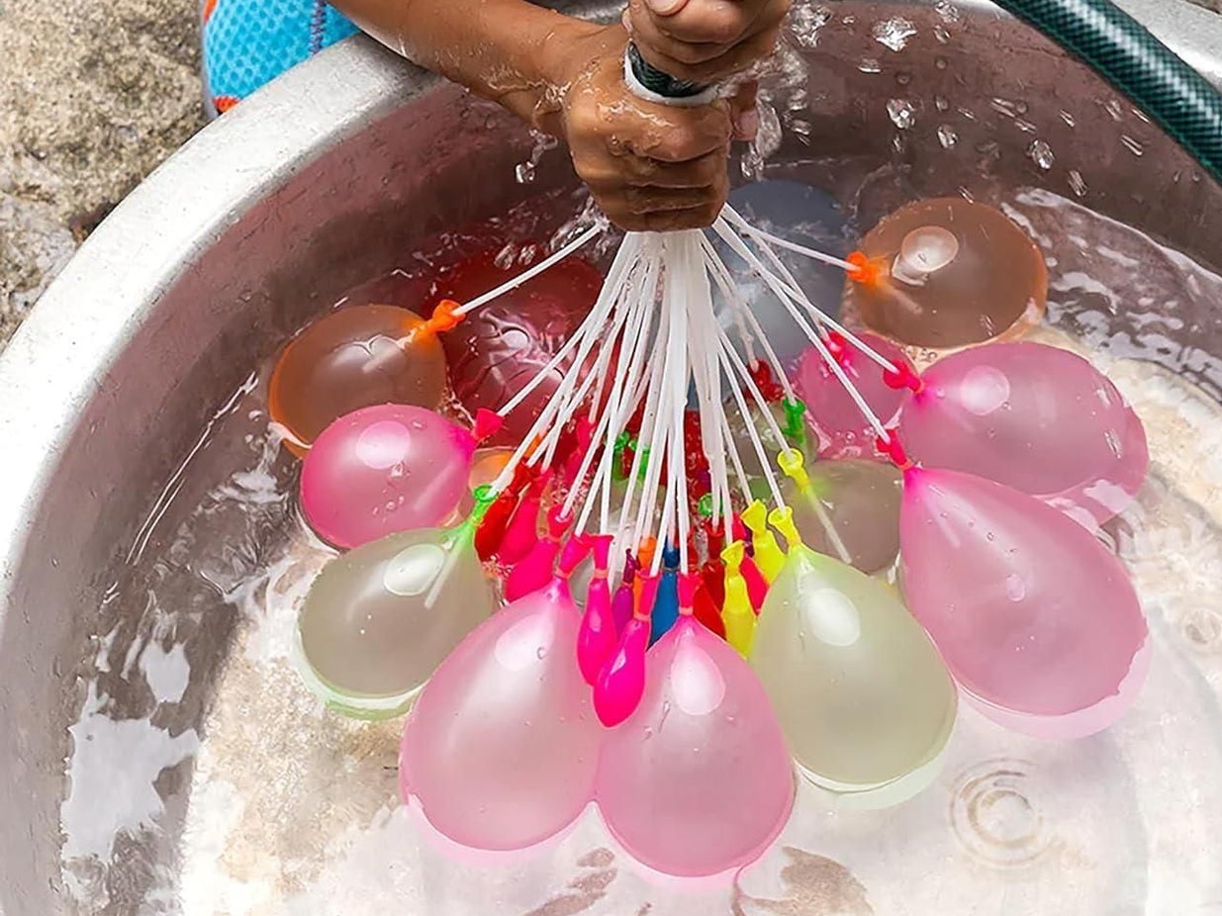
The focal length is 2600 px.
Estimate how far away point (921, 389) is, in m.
0.93
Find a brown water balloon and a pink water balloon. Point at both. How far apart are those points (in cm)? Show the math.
Brown water balloon: at (948, 275), depth: about 96.3 cm
Pink water balloon: at (697, 762), depth: about 82.9 cm
Gap in the image plane: about 17.9 cm
Depth gap = 96.3 - 82.9 = 13.4 cm
Total distance = sqrt(gap in the image plane^2 + depth gap^2) = sqrt(17.9^2 + 13.4^2) = 22.4 cm
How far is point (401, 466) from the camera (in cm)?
91.8
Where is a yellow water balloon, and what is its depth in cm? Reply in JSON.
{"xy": [850, 675], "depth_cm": 84.2}
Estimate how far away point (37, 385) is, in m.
0.87
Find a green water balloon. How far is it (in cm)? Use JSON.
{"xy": [391, 617], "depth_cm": 88.1}
